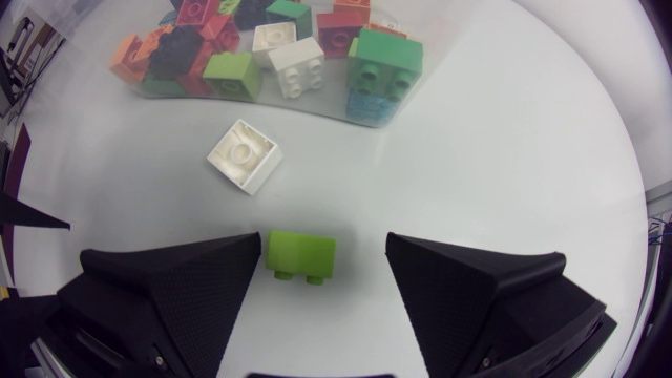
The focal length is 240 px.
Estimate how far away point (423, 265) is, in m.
0.075
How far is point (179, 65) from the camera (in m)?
0.114
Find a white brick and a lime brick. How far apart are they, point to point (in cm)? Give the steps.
White brick: pixel (244, 156), depth ≈ 13.1 cm
Lime brick: pixel (301, 255), depth ≈ 10.5 cm
Gap in the image plane ≈ 6.0 cm
Depth gap = 13.1 - 10.5 = 2.6 cm
Straight-line distance = √(gap in the image plane² + depth gap²) = √(6.0² + 2.6²) = 6.5 cm
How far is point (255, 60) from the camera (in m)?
0.105
